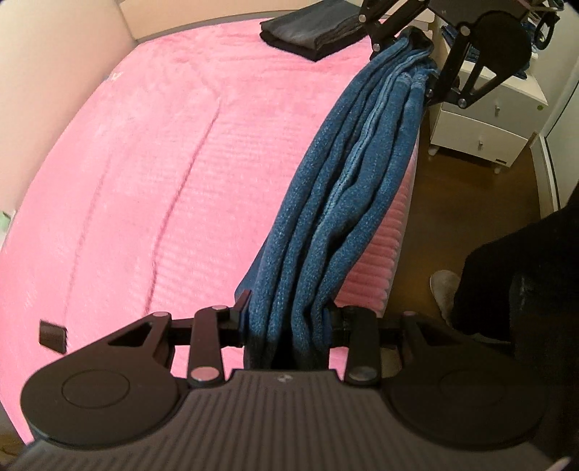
Question: Measure the straight-line distance from the pink bed at (144, 174) to the wooden floor at (470, 217). Give it in centimetres. Number only.
Answer: 113.6

Question: How far away from the viewer does the pink bed at (144, 174) sit? Give it in centimetres. Number only.
Answer: 58.2

Question: depth of the folded dark garment at (311, 34)
Give it in centimetres. Number only.
Answer: 60.3

Question: Find the depth of the wooden floor at (470, 217). Give it in centimetres. Number only.
Answer: 90.1

Question: How far from the camera would you say the spot at (456, 336) is? Give it in centimetres. Number only.
Answer: 7.1

Question: Depth-wise, how much farther is the spot at (213, 233) than the spot at (356, 355)? Give it in centimetres. Number only.
Answer: 40.9

Question: How far off is the spot at (508, 180) from whoever took this picture? Give it in centimetres. Number only.
Answer: 90.3

Question: For the spot at (180, 223) and the spot at (283, 2), whose distance to the camera is larger?
Answer: spot at (283, 2)

